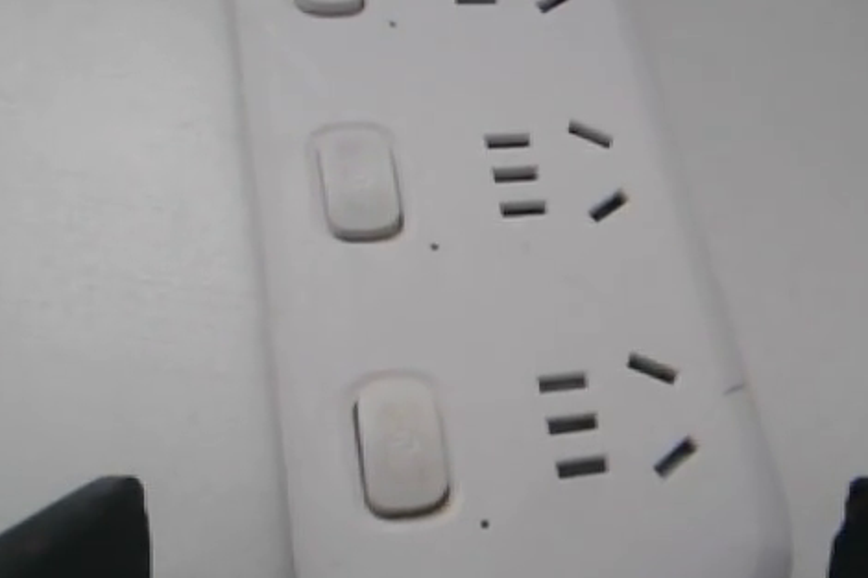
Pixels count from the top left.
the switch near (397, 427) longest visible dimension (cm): 1.8
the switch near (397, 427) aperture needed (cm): 1.1
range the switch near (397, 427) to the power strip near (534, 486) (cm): 2.0
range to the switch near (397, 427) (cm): 11.9
